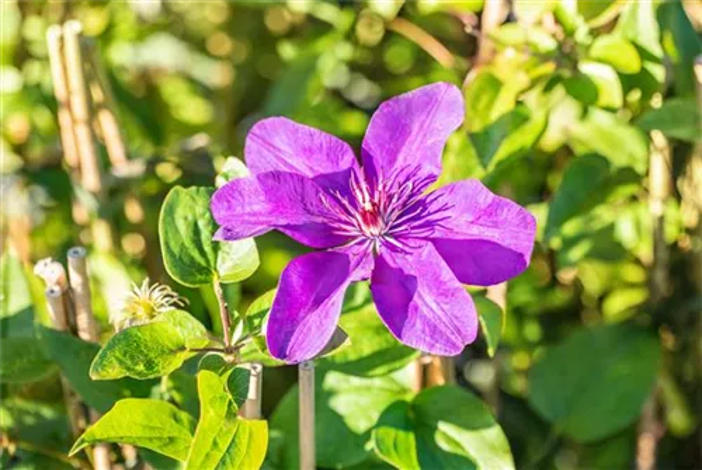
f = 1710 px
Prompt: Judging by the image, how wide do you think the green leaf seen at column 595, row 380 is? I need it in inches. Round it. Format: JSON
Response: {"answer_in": 2}

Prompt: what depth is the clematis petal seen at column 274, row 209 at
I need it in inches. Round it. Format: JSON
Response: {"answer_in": 26}

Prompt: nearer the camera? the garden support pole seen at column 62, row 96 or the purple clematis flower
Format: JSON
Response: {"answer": "purple clematis flower"}

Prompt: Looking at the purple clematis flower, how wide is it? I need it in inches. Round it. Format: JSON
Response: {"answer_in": 5}

